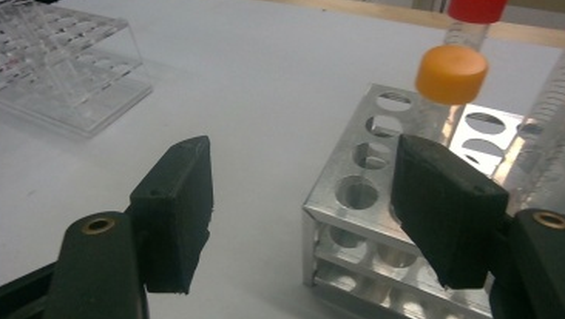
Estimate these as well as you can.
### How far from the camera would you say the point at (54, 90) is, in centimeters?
around 26.6 centimeters

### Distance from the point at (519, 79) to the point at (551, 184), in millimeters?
around 262 millimeters

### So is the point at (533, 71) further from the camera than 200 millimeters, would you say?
yes

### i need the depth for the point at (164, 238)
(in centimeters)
around 7.3 centimeters

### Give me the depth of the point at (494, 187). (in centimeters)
around 7.3 centimeters

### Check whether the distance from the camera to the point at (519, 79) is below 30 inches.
yes

